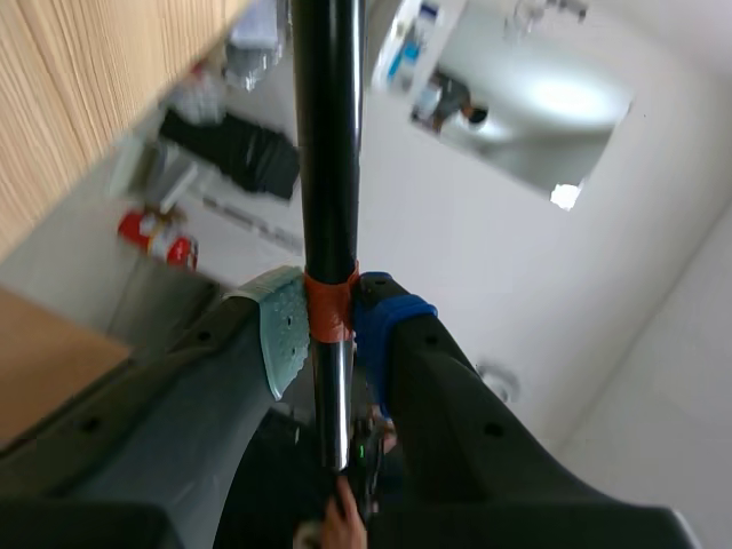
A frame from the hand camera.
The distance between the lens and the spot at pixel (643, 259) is 7 ft.
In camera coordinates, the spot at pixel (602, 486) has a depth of 7 ft.
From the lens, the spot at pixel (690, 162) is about 7 ft away.
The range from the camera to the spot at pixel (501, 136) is 7 ft.
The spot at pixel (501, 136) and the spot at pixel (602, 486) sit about 6 ft from each other.
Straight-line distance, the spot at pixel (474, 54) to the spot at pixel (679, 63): 3 ft.
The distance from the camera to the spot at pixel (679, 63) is 7 ft.
